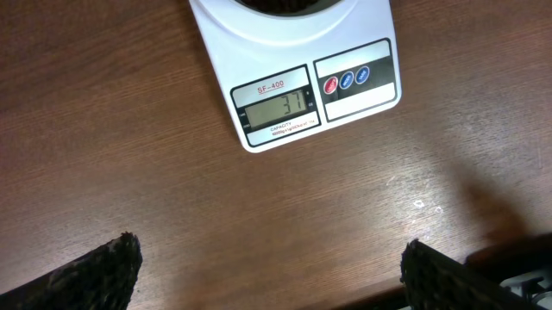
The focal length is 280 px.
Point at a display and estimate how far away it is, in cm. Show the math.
Position in the image: (286, 104)
Endpoints: (248, 118), (304, 99)
Size in pixels = √((304 − 248)² + (118 − 99)²) = 59 px
Real size ≈ 5.1 cm
Distance = focal length × real size ÷ size in pixels = 280 × 5.1 ÷ 59 = 24.2 cm
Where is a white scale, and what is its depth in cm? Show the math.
Position in the image: (305, 65)
Endpoints: (217, 78), (392, 21)
Size in pixels = √((392 − 217)² + (78 − 21)²) = 184 px
Real size ≈ 15.2 cm
Distance = focal length × real size ÷ size in pixels = 280 × 15.2 ÷ 184 = 23.1 cm
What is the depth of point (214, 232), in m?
0.290
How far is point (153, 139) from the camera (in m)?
0.259
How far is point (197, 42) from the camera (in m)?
0.242
